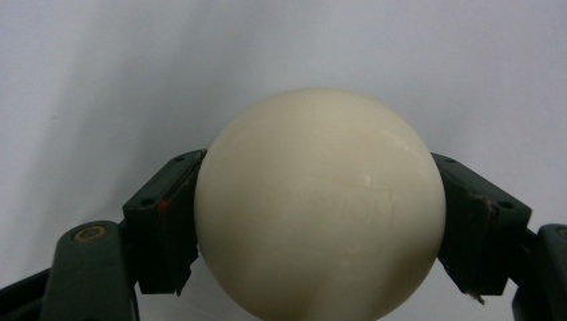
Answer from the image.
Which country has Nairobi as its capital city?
Kenya
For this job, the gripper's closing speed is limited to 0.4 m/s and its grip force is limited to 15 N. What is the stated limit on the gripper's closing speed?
0.4 m/s
please estimate depth for the point at (518, 32)
(Unit: inches) Format: JSON
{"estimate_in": 4.1}
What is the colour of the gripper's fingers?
Black
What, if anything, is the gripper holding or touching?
The gripper appears to be holding a smooth, cream-coloured ball between its two fingers.
Tell me: the point at (337, 54) or the point at (312, 135), which is nearer the camera? Format: JSON
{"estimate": "point at (312, 135)"}
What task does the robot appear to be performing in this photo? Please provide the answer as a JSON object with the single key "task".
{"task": "grasping a round object"}
Need depth of the smooth cream ball at pixel (314, 166) from the camera. (Unit: inches) Format: JSON
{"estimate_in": 2.7}
